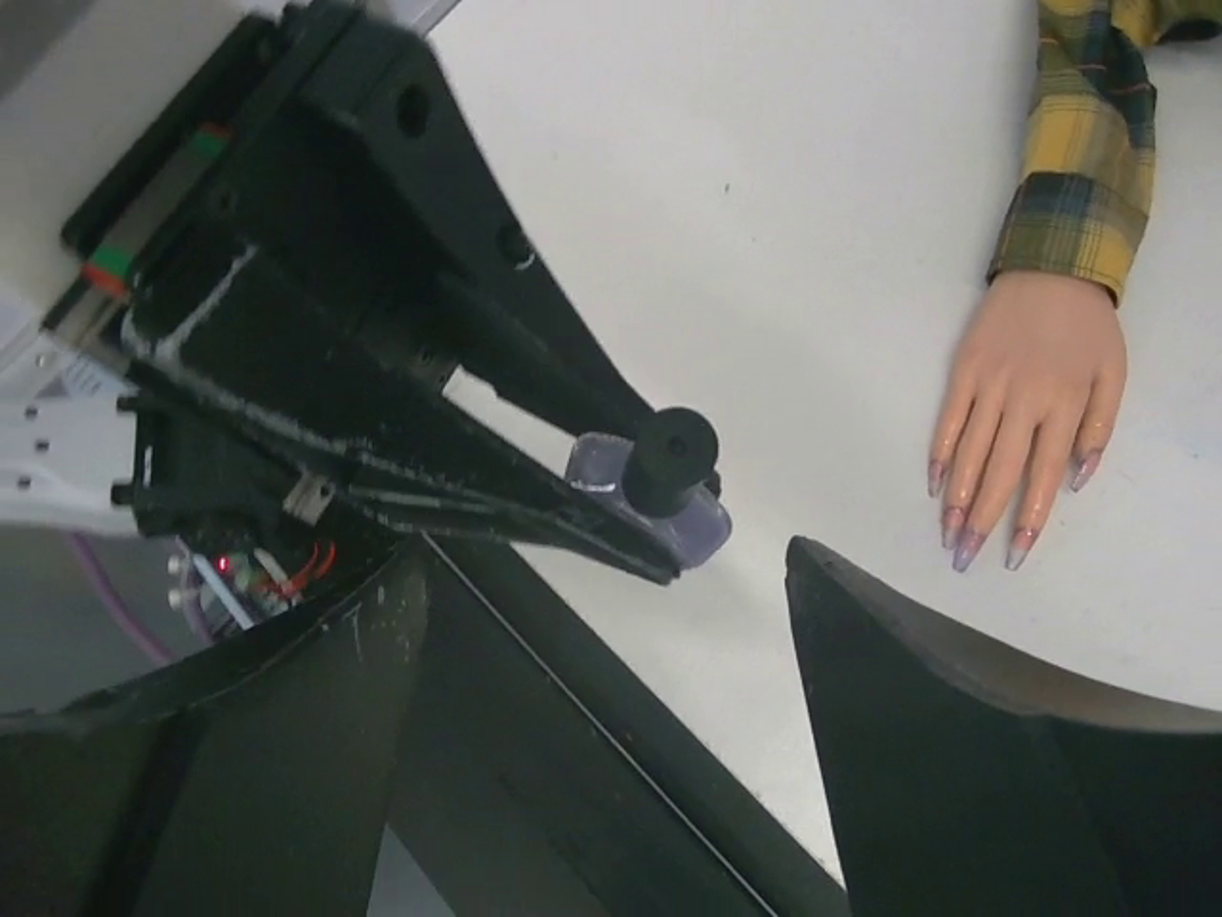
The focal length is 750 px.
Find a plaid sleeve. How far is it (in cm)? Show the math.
Position in the image: (1079, 209)
Opposite edges: (1027, 130), (1155, 154)
Apparent span = √((1155 - 1027)² + (154 - 130)²) = 130 px
Actual span ≈ 7.4 cm
Distance from the camera = focal length · actual span / apparent span = 750 · 7.4 / 130 = 42.7 cm
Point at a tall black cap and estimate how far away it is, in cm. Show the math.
Position in the image: (673, 459)
Opposite edges: (632, 447), (706, 479)
Apparent span = √((706 - 632)² + (479 - 447)²) = 81 px
Actual span ≈ 1.4 cm
Distance from the camera = focal length · actual span / apparent span = 750 · 1.4 / 81 = 13.0 cm
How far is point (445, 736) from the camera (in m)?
0.441
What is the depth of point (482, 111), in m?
0.569
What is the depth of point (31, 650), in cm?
51.8
